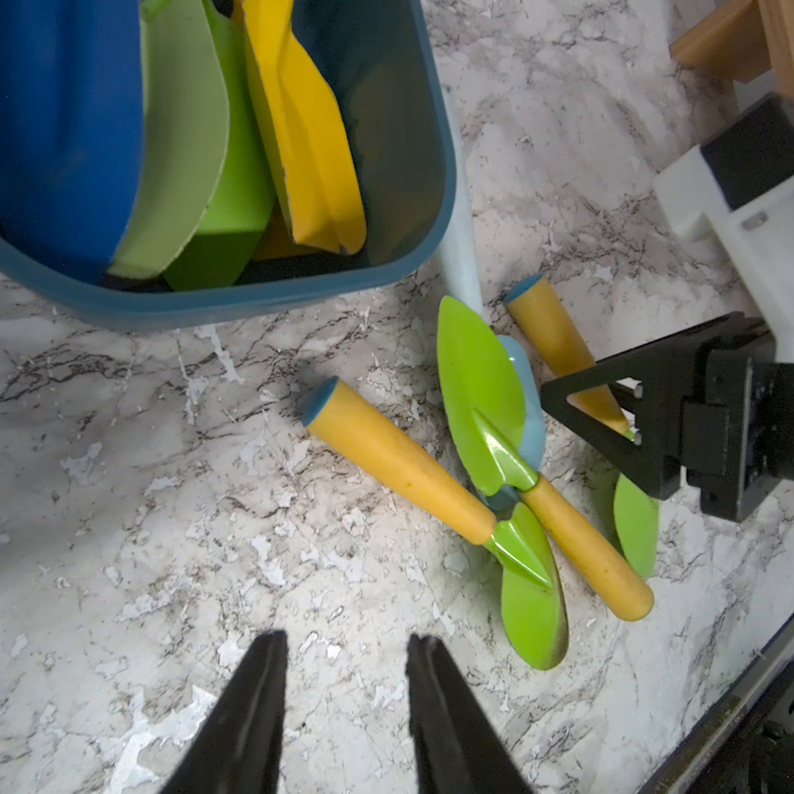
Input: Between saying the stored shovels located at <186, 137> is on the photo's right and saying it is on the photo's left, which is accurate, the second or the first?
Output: the second
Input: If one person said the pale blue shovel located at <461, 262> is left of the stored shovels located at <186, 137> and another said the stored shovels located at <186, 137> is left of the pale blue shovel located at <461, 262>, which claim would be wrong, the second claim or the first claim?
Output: the first claim
